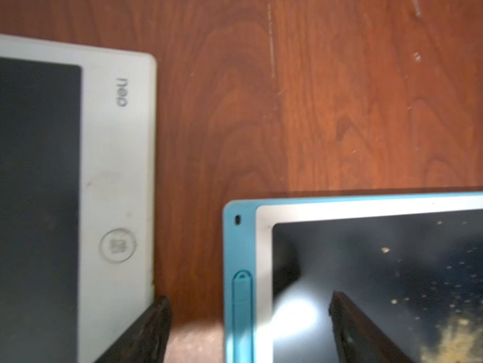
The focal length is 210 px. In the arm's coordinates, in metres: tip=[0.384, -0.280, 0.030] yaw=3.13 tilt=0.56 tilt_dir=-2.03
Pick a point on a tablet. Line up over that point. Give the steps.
Tablet: pixel (441, 264)
Going straight down, the gripper lands at: (247, 290)
Offset right in the image ≈ 0.133 m
Offset up in the image ≈ 0.001 m
Image right, in the arm's axes = (cos(yaw), sin(yaw)) = (cos(3.13), sin(3.13)) = (-1.000, 0.012)
Image up, in the arm's axes = (-sin(yaw), cos(yaw)) = (-0.012, -1.000)
Move = offset right × image right + offset up × image up = 0.133 × (-1.000, 0.012) + 0.001 × (-0.012, -1.000) = (-0.133, 0.001) m
New position = tip + move = (0.384, -0.280) + (-0.133, 0.001) = (0.251, -0.279) m
Length of the move = √((-0.133)² + 0.001²) = 0.133 m
Lined up before the move (within 0.02 m)? 0.133 ≥ 0.02, so no
